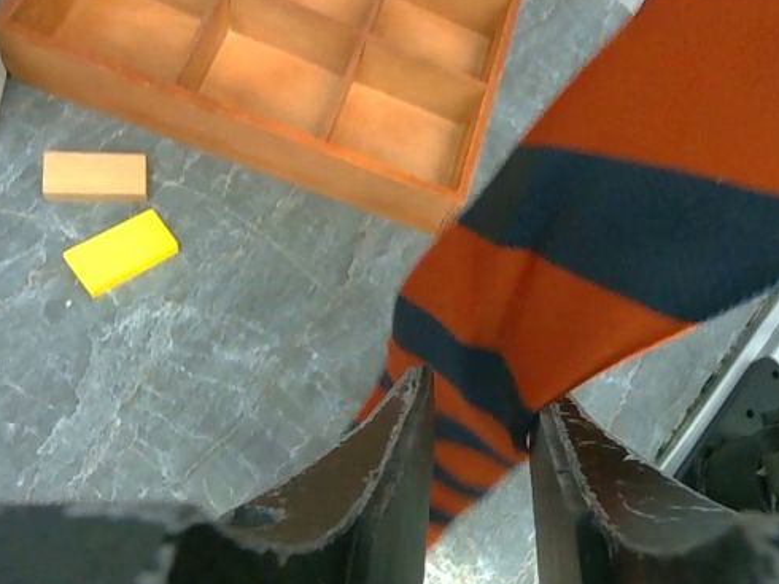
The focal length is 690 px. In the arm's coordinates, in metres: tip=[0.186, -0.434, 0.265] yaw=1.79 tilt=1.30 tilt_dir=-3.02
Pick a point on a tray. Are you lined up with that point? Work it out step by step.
Tray: at (290, 37)
Spot straight below the gripper: (481, 383)
Offset right in the picture ~ -0.056 m
Offset up in the picture ~ 0.279 m
Picture right, in the arm's axes = (cos(yaw), sin(yaw)) = (cos(1.79), sin(1.79)) = (-0.217, 0.976)
Picture up, in the arm's axes = (-sin(yaw), cos(yaw)) = (-0.976, -0.217)
Move = offset right * picture right + offset up * picture up = -0.056 * (-0.217, 0.976) + 0.279 * (-0.976, -0.217) = (-0.260, -0.115) m
Target = tip + move = (0.186, -0.434) + (-0.260, -0.115) = (-0.074, -0.549) m
Length of the move = sqrt((-0.260)**2 + (-0.115)**2) = 0.284 m
Lined up (within 0.02 m)? 0.284 >= 0.02, so no
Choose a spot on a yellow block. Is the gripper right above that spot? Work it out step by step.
Yellow block: at (116, 255)
Spot straight below the gripper: (481, 383)
Offset right in the picture ~ -0.126 m
Offset up in the picture ~ 0.122 m
Picture right, in the arm's axes = (cos(yaw), sin(yaw)) = (cos(1.79), sin(1.79)) = (-0.217, 0.976)
Picture up, in the arm's axes = (-sin(yaw), cos(yaw)) = (-0.976, -0.217)
Move = offset right * picture right + offset up * picture up = -0.126 * (-0.217, 0.976) + 0.122 * (-0.976, -0.217) = (-0.092, -0.149) m
Target = tip + move = (0.186, -0.434) + (-0.092, -0.149) = (0.094, -0.583) m
Length of the move = sqrt((-0.092)**2 + (-0.149)**2) = 0.175 m
Lined up (within 0.02 m)? 0.175 >= 0.02, so no
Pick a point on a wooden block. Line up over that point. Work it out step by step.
Wooden block: at (85, 175)
Spot straight below the gripper: (481, 383)
Offset right in the picture ~ -0.150 m
Offset up in the picture ~ 0.165 m
Picture right, in the arm's axes = (cos(yaw), sin(yaw)) = (cos(1.79), sin(1.79)) = (-0.217, 0.976)
Picture up, in the arm's axes = (-sin(yaw), cos(yaw)) = (-0.976, -0.217)
Move = offset right * picture right + offset up * picture up = -0.150 * (-0.217, 0.976) + 0.165 * (-0.976, -0.217) = (-0.128, -0.182) m
Target = tip + move = (0.186, -0.434) + (-0.128, -0.182) = (0.058, -0.616) m
Length of the move = sqrt((-0.128)**2 + (-0.182)**2) = 0.223 m
Lined up before the move (within 0.02 m)? 0.223 >= 0.02, so no
